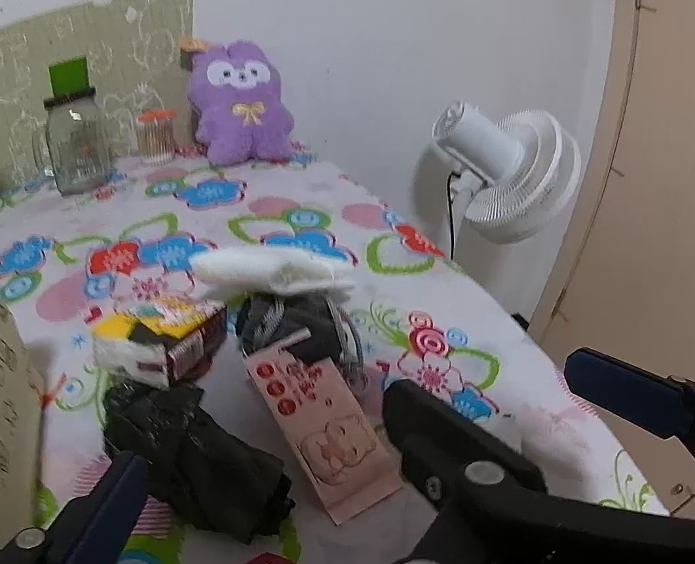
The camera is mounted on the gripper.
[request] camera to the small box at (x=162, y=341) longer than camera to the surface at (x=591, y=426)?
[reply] no
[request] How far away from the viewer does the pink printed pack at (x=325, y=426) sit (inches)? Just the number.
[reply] 7.1
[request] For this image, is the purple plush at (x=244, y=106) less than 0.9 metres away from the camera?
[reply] yes
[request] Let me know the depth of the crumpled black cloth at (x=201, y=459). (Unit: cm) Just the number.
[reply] 14.3
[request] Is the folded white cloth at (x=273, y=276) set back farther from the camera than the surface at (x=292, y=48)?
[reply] no
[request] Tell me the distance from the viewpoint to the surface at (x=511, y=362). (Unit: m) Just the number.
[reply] 0.257
